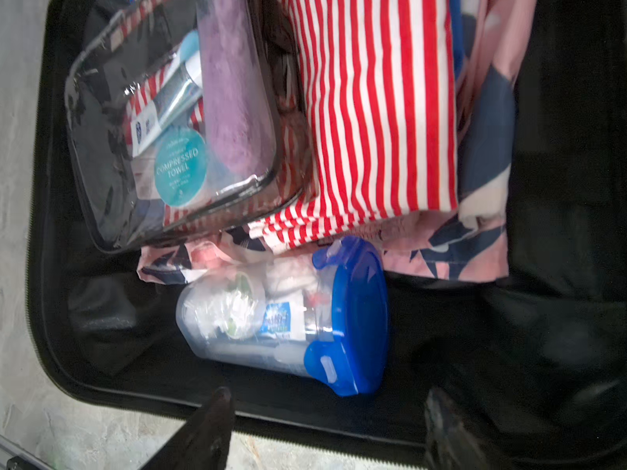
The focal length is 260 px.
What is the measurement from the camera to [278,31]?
0.177 meters

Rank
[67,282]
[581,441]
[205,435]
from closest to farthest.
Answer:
[205,435] → [581,441] → [67,282]

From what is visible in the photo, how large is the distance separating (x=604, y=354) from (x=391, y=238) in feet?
0.378

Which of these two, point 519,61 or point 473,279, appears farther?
point 473,279

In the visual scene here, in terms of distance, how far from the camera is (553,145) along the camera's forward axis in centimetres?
12.6

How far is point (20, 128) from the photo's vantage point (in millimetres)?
474

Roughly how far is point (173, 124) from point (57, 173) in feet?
0.334

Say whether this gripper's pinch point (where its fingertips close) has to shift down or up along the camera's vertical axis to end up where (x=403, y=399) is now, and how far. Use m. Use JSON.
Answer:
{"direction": "down", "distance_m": 0.032}

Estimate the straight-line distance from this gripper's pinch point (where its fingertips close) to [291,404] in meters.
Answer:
0.071

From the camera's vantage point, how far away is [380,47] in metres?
0.124

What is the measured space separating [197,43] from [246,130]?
86mm

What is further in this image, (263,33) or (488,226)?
(263,33)

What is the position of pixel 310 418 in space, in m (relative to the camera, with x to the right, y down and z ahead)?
(-0.001, 0.093, 0.138)

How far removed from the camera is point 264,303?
177 millimetres

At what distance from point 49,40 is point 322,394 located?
1.112 ft

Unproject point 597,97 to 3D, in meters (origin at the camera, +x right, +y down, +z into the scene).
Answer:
(0.124, -0.056, 0.113)

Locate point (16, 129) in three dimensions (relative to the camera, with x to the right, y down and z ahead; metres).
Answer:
(-0.503, -0.168, 0.479)

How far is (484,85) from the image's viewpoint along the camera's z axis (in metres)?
0.113

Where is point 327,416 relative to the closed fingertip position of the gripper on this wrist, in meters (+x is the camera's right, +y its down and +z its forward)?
(0.005, 0.037, 0.046)

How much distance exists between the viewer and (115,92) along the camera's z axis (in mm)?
236

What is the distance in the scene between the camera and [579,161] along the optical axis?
0.387ft

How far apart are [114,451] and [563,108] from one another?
557 millimetres

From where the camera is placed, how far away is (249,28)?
163 millimetres

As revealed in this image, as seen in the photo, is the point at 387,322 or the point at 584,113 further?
the point at 387,322

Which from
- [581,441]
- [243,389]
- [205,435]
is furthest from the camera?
[243,389]

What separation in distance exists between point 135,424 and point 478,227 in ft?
1.451

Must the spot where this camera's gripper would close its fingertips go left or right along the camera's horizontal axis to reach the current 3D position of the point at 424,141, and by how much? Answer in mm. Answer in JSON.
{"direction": "right", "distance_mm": 46}
